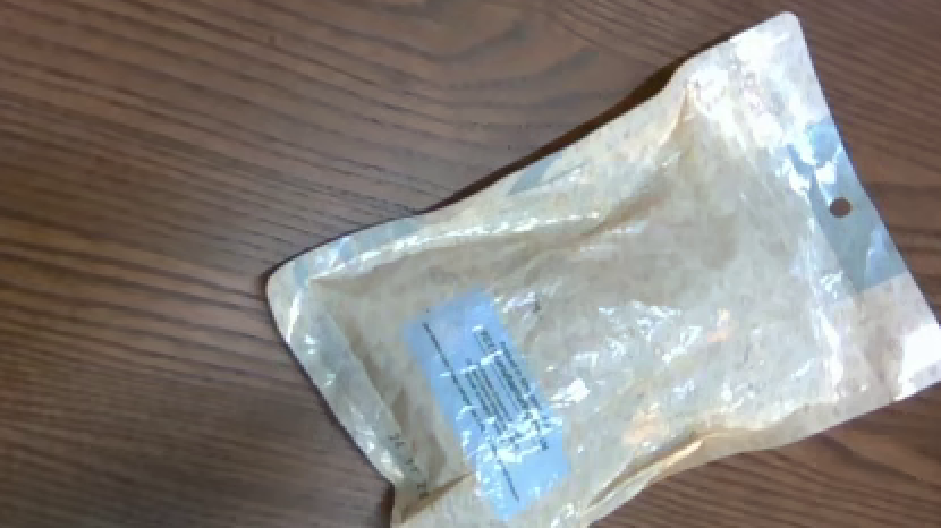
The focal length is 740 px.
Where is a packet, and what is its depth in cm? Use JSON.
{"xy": [595, 329], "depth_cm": 26.2}
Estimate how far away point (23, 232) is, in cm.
24.6
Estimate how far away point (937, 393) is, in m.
0.334
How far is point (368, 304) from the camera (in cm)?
26.2
